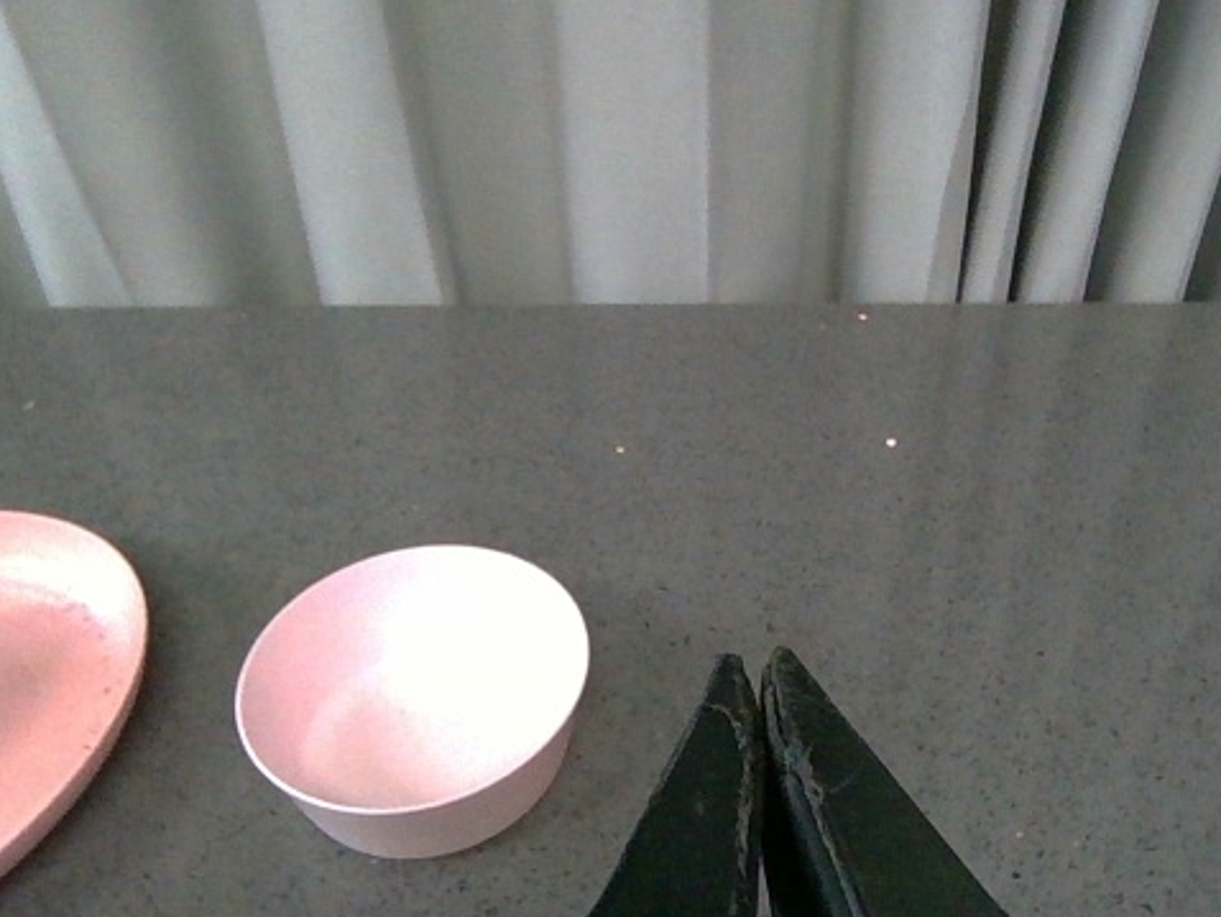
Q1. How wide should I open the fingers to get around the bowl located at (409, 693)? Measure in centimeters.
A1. That'd be about 12.0 cm.

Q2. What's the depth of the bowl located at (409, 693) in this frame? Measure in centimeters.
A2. Its depth is about 39.8 cm.

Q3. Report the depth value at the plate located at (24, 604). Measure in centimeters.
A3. Close to 44.2 cm.

